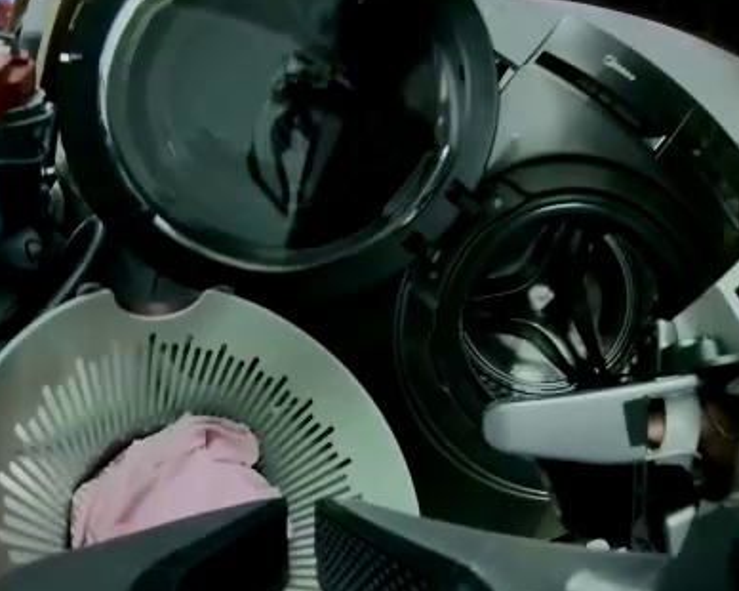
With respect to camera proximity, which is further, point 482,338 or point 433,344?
point 482,338

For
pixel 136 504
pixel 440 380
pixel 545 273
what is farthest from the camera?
pixel 545 273

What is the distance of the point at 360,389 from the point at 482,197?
311 mm

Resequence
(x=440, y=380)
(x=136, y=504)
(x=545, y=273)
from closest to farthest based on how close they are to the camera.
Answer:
(x=136, y=504) → (x=440, y=380) → (x=545, y=273)

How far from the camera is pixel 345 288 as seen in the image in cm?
40.7

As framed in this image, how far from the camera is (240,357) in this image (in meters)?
0.30

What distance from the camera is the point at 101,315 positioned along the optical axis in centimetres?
17.5

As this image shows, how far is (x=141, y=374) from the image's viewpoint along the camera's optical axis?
24.2 centimetres

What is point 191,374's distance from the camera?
0.29 meters

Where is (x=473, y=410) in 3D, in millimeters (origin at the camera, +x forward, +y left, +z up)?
(452, -178, -182)

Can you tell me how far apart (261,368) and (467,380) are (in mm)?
330

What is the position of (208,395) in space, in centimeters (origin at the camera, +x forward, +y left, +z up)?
(31.5, 20.6, -12.6)

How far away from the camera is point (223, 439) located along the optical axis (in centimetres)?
31.9

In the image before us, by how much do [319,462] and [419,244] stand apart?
1.004 ft

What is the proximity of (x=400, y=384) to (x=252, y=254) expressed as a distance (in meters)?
0.34

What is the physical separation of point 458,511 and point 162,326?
56.1 centimetres

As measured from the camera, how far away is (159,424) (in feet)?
0.97

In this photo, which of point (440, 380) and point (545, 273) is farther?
point (545, 273)

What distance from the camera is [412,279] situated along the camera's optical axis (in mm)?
465

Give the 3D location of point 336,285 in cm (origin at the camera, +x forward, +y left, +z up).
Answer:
(39.9, 4.5, 1.5)

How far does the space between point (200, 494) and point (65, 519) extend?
0.687 ft

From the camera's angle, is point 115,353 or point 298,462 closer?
point 115,353

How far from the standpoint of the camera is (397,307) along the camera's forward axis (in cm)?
47.3
